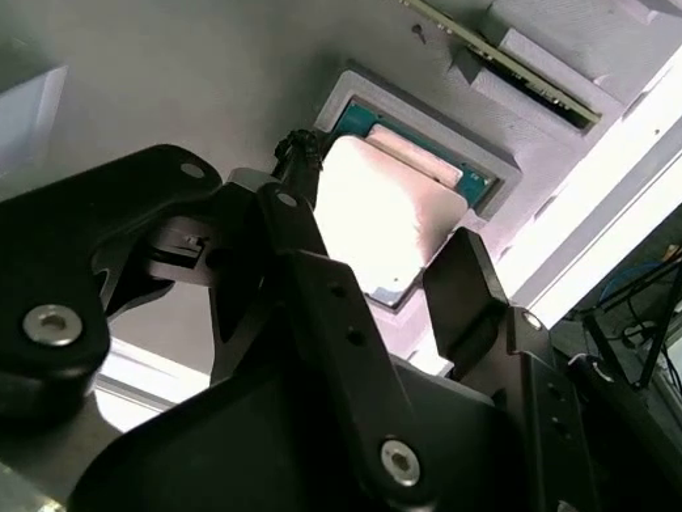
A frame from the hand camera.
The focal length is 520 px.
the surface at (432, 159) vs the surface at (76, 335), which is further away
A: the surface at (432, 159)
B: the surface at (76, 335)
A
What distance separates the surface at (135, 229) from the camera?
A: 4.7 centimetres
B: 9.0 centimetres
B
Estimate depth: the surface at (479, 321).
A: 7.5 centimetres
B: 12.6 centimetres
B
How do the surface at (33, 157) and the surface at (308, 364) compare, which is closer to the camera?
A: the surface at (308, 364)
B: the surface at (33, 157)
A
